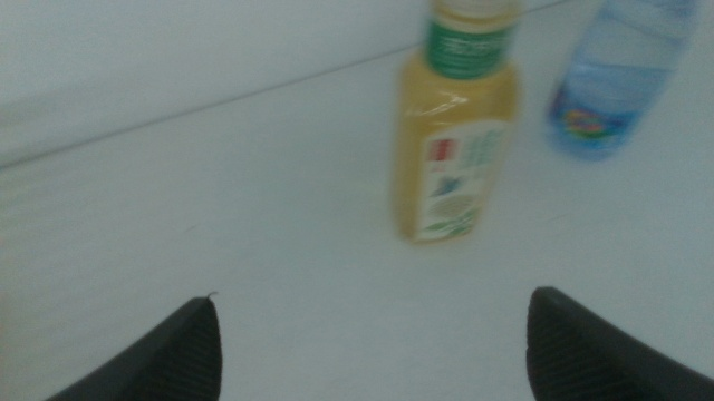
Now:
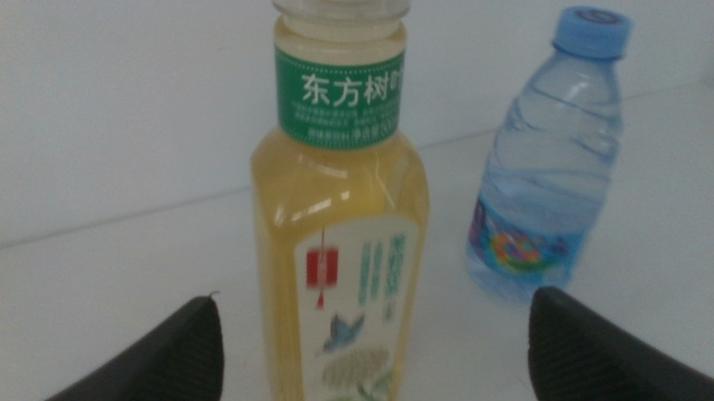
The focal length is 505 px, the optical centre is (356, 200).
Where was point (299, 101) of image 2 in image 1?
[438, 51]
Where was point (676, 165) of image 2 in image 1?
out of view
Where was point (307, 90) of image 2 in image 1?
[446, 46]
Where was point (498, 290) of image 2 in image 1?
[565, 149]
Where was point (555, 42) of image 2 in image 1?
out of view
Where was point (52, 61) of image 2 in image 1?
out of view
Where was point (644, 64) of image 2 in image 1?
out of view
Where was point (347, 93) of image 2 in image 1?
[473, 48]
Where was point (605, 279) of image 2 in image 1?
[659, 142]
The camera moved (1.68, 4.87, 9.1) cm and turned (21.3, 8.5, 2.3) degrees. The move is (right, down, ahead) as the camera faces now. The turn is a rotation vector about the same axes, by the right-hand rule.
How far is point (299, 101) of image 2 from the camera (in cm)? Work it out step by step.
Match in image 1: (438, 51)
Lens distortion: small
Without the rotation = (438, 51) rotated by (-21.3, -8.5, -2.3) degrees = (358, 242)
Parallax in y = 242 − 101 = 141 px
Pixels from centre = 242 − 200 = 42 px
Depth = (focal length × move down − pixels from centre × move ahead) / parallax = (505 × 4.87 − 42 × 9.1) / 141 = (2459.35 − 382.2) / 141 = 2077.15 / 141 = 14.7 cm
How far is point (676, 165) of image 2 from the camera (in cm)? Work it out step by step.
Match in image 1: out of view, so can't triangulate
Depth ≈ 43.5 cm
